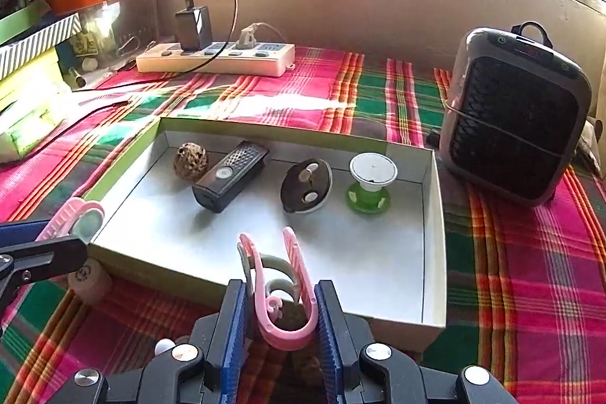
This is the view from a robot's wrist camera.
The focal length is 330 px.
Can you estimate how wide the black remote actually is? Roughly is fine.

Approx. 3 cm

